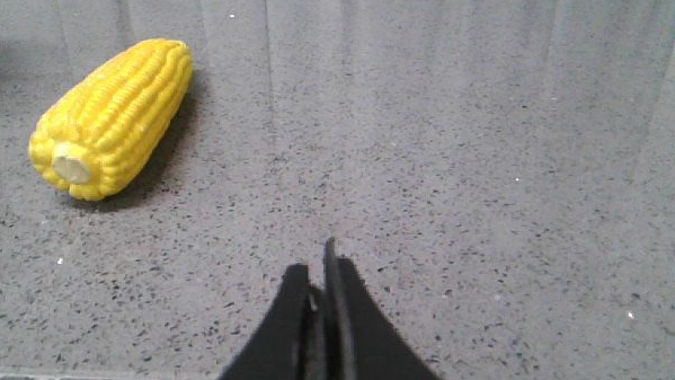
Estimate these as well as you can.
gripper pushed 9.9 inches where it points... still short of the corn?
[A] Yes
[B] No
B
In the photo, does the corn appear to the left of the hand?
[A] No
[B] Yes
B
